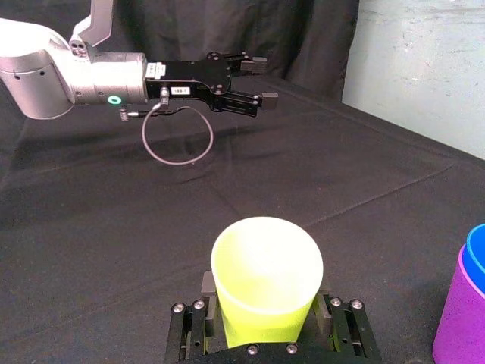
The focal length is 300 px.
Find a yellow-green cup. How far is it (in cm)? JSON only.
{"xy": [267, 263], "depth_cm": 18.0}
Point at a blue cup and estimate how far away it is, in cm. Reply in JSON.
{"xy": [472, 252], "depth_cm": 15.3}
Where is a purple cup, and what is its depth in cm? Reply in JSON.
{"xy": [458, 344], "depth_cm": 16.1}
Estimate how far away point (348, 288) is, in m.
0.24
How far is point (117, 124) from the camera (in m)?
0.55
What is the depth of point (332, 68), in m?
0.83
